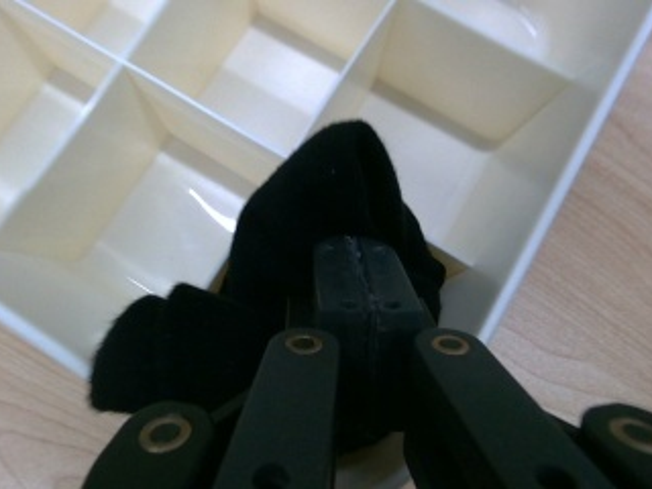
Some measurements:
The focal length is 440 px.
the spot at pixel (x=68, y=441) or the spot at pixel (x=49, y=341) in front	the spot at pixel (x=49, y=341)
the spot at pixel (x=575, y=90) or the spot at pixel (x=68, y=102) in front	the spot at pixel (x=575, y=90)
real distance the spot at pixel (x=68, y=90) to the spot at pixel (x=49, y=341)	5.1 inches
the spot at pixel (x=221, y=39) distance to camera	6.5 inches
